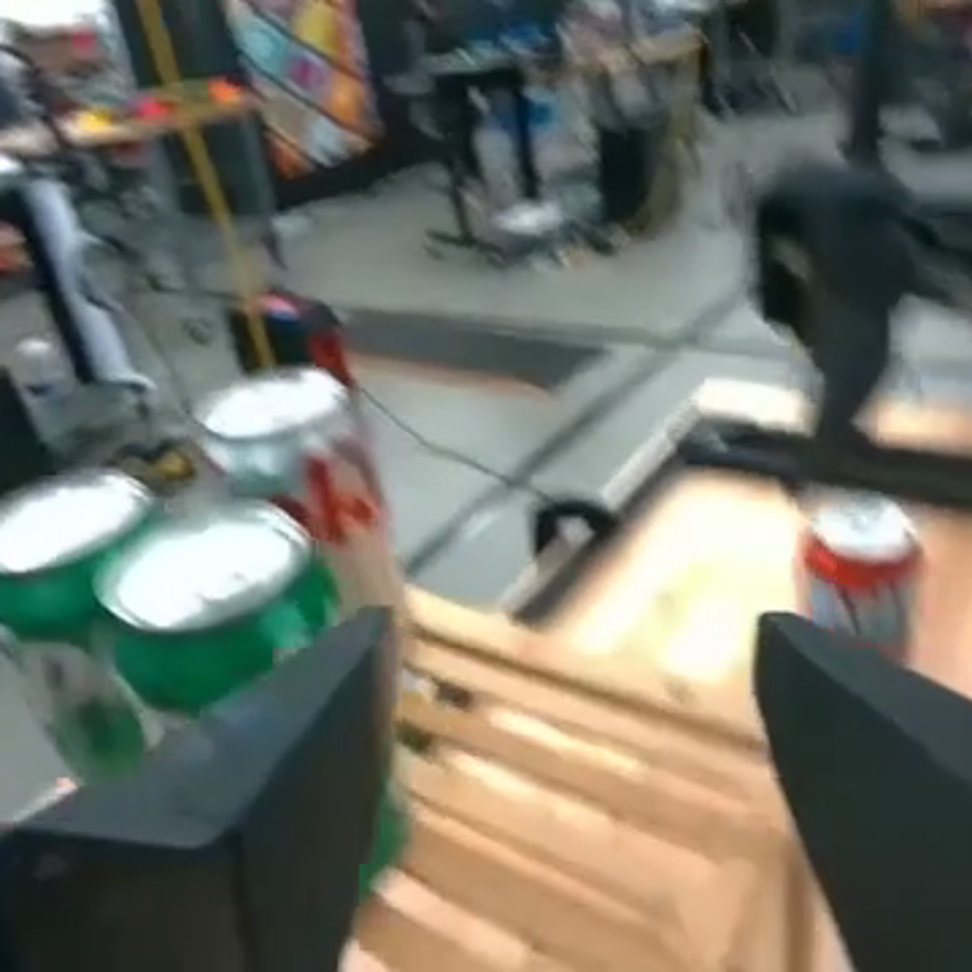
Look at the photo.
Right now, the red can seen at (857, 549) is 16.4 inches from the gripper tips.
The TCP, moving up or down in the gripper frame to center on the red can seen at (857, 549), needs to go 5.4 inches down.
